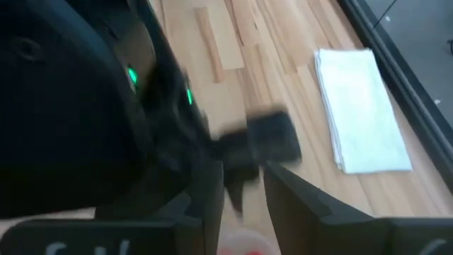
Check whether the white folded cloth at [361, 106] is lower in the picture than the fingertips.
No.
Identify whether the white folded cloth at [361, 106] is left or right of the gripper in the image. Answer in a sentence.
Relative to my fingers, the white folded cloth at [361, 106] is on my right.
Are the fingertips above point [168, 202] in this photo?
Yes.
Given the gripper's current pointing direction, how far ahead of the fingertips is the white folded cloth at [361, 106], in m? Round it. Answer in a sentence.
Looking down the gripper's axis, the fingertips are behind the white folded cloth at [361, 106] by 0.29 meters.
